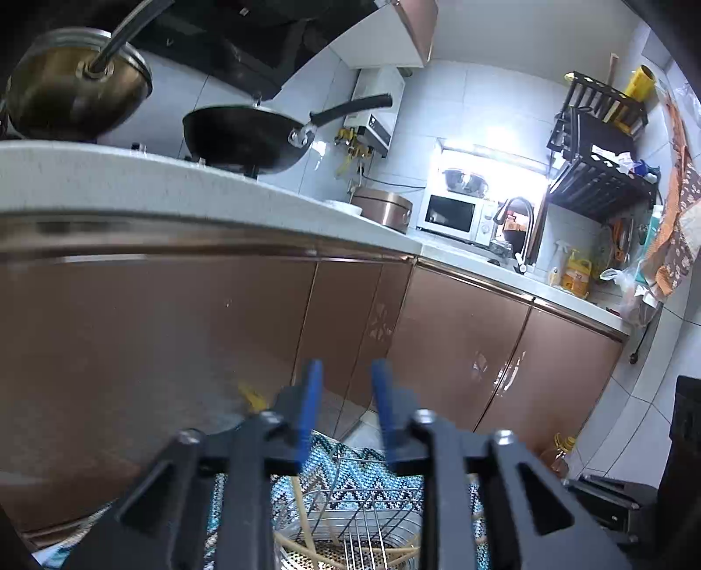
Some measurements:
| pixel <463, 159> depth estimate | 1.31 m. |
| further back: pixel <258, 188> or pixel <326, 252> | Pixel <326, 252>. |
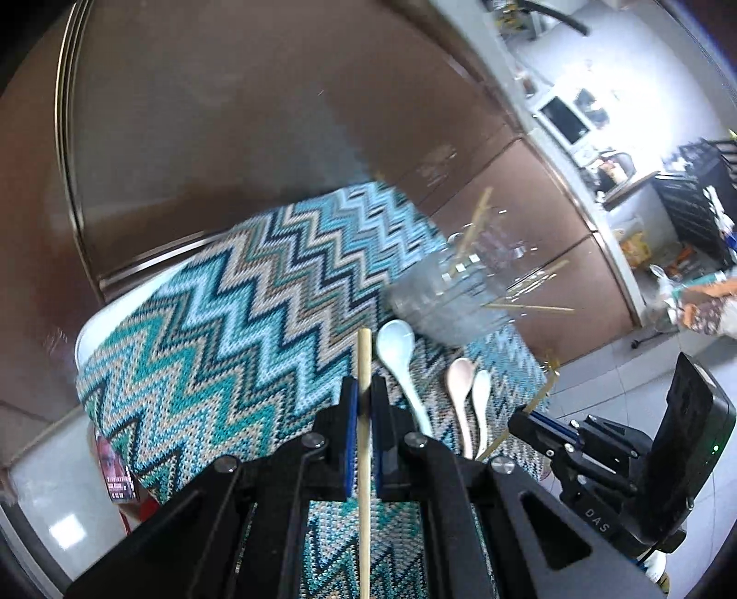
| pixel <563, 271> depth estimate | 0.91 m. |
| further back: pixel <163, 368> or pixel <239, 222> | Pixel <239, 222>. |
